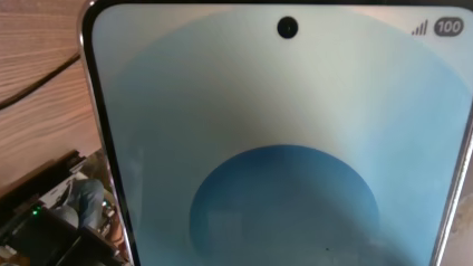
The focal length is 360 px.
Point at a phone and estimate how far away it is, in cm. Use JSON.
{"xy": [288, 102], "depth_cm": 6.7}
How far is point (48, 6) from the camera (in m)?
0.25
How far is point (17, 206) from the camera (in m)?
0.44
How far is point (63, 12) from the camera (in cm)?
27.1
